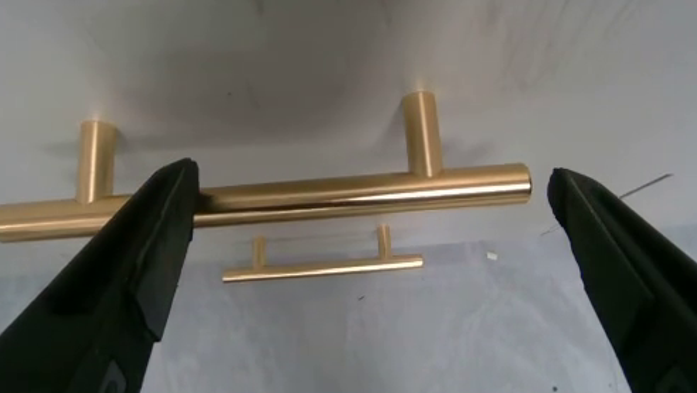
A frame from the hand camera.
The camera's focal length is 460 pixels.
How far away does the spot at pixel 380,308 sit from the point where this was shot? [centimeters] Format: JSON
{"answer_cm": 51.1}
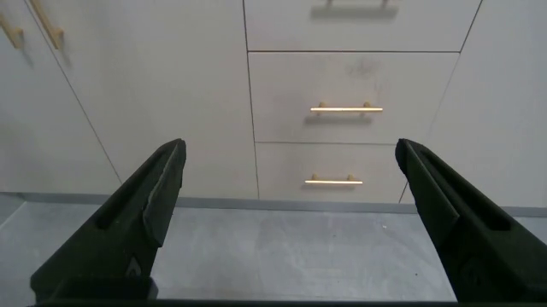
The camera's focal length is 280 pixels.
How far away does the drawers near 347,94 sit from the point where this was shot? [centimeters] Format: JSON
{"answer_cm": 60.4}
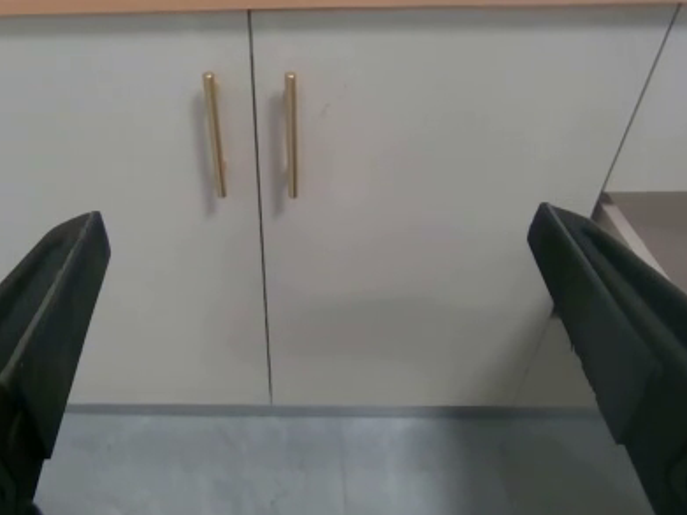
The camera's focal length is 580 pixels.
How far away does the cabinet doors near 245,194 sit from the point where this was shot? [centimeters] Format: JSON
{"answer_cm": 66.0}
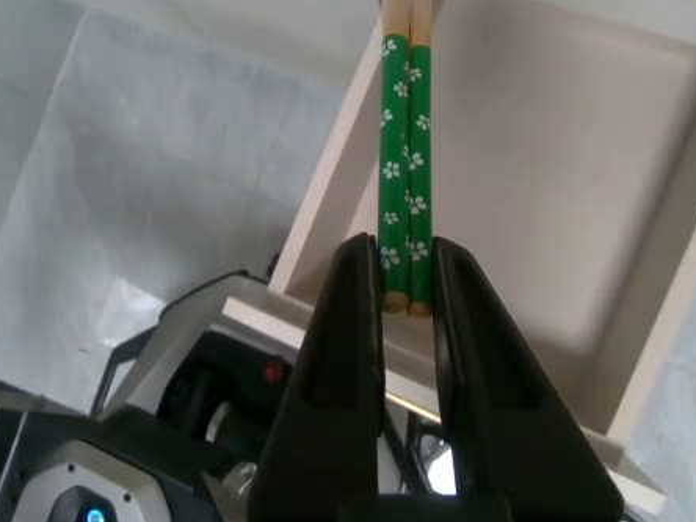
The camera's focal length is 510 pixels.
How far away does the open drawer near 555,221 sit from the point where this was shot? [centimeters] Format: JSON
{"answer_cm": 58.7}
